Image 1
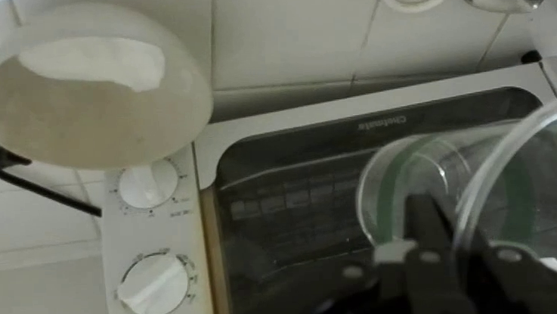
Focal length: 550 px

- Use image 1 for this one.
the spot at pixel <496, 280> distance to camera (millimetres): 113
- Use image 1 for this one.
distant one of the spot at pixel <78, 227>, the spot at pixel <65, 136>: spot at pixel <78, 227>
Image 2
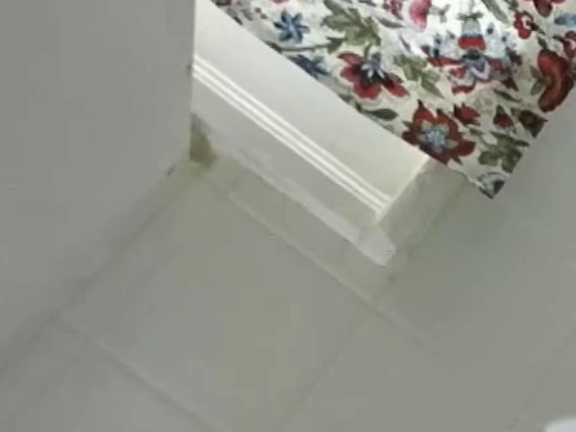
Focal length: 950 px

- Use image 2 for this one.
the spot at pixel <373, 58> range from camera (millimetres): 575
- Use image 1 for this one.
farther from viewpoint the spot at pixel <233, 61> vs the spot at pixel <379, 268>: spot at pixel <233, 61>
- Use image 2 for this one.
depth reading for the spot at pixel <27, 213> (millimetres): 432
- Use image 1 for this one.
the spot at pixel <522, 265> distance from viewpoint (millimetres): 118
